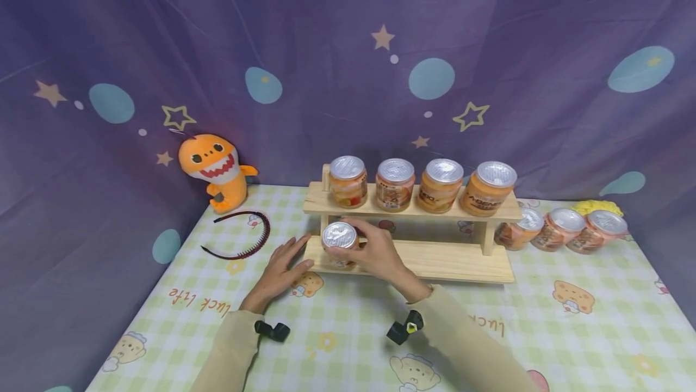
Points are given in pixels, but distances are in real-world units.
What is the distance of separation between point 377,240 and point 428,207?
122 millimetres

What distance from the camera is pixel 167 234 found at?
1.881ft

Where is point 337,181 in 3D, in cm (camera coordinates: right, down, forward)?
(-3.0, -2.7, 42.6)

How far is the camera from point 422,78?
43.1 centimetres

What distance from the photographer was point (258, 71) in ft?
1.471

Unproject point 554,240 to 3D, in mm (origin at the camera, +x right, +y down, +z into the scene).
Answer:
(393, 96, 512)

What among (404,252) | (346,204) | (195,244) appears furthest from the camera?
(195,244)

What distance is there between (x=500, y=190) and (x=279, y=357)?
0.475 meters

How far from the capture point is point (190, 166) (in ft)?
1.866

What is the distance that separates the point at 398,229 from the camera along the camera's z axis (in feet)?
1.983

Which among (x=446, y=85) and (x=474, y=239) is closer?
(x=446, y=85)

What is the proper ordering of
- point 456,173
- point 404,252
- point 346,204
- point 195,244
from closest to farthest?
point 456,173 → point 346,204 → point 404,252 → point 195,244

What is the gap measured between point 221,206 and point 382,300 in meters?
0.453

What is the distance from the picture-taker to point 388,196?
1.419ft

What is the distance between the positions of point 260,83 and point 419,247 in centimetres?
45.3

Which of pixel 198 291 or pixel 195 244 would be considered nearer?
pixel 198 291

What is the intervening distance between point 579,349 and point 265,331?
0.525 metres

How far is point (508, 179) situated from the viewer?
1.290 feet

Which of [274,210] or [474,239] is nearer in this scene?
[474,239]

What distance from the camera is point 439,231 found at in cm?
59.5

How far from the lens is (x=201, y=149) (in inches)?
22.21

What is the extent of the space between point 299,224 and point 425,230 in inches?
11.73

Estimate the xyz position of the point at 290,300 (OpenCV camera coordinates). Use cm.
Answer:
(-12.5, 22.6, 50.5)
